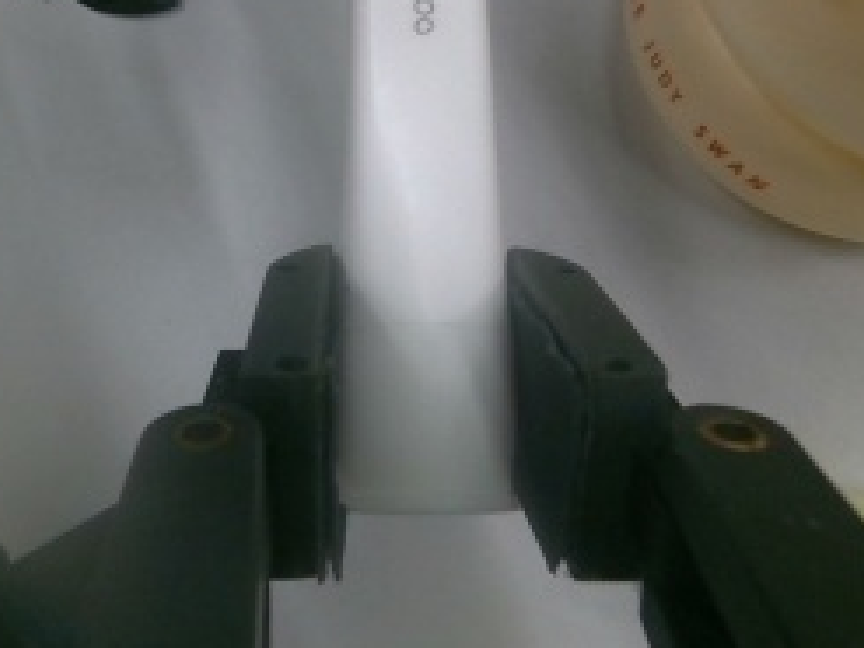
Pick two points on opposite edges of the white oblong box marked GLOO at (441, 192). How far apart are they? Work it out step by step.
True size: about 1.6 cm
Opposite edges: (348, 192), (494, 192)
Size in the image = 494 - 348 = 146 px
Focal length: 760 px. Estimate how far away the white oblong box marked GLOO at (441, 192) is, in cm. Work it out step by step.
Distance from the camera = focal length * true size / size in the image = 760 * 1.6 / 146 = 8.3 cm
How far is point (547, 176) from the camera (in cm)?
16.9
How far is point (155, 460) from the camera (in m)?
0.06
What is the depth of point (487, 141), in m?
0.09
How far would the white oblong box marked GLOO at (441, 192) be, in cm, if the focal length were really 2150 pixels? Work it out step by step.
Distance from the camera = focal length * true size / size in the image = 2150 * 1.6 / 146 = 23.6 cm
